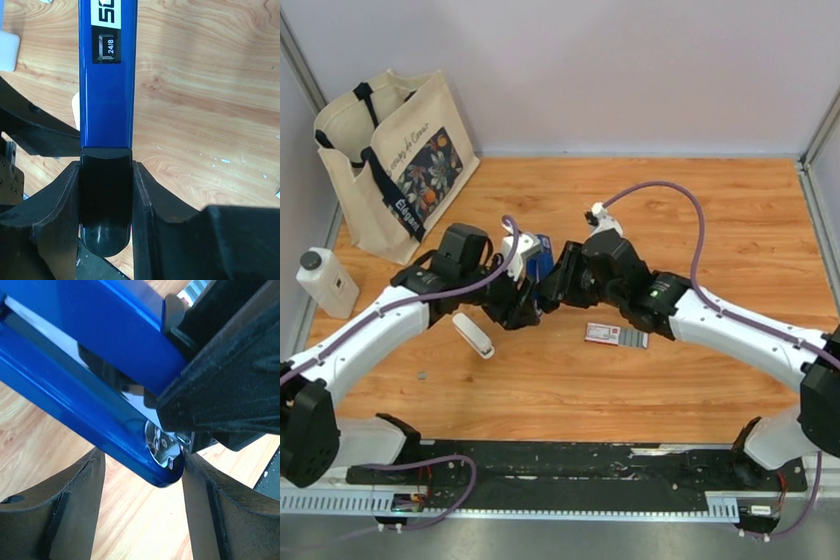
> Find the distance between the stapler at (x=106, y=81) and the camera. No need to be exact. Write numbers in words.
One hundred fourteen millimetres.
> Find the distance between point (x=144, y=241) and the camera. No need to be exact. Write numbers in words.
Eighty-six millimetres.
> Find the distance between point (x=154, y=40) and the camera. No need to be exact. Write numbers in words.
Three hundred sixteen millimetres.
> Find the distance between point (x=207, y=17) and the camera. No need to be exact. Write numbers in words.
Two hundred eighty millimetres.
> Find the distance between point (x=244, y=126) and the camera. No need to be exact. Write numbers in words.
Two hundred sixty-nine millimetres.
